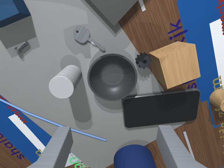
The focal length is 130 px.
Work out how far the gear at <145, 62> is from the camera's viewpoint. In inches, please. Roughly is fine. ~8 inches
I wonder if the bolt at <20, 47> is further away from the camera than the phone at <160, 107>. No
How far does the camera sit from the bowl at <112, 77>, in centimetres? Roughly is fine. ~23 centimetres
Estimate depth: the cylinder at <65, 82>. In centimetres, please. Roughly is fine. ~17 centimetres
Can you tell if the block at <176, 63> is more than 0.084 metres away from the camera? Yes
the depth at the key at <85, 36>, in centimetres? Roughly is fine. ~21 centimetres
